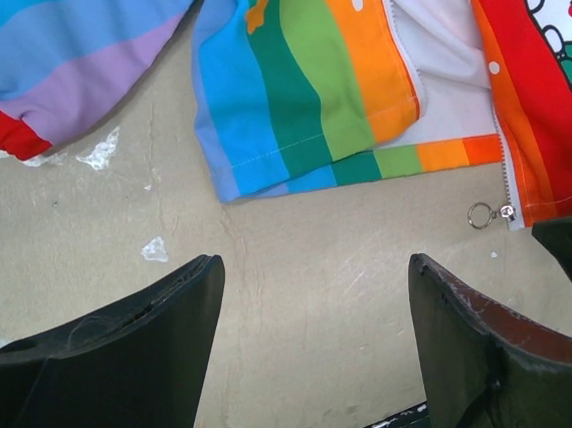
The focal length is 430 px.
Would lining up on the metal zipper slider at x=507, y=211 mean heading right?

yes

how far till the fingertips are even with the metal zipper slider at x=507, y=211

139 mm from the fingertips.

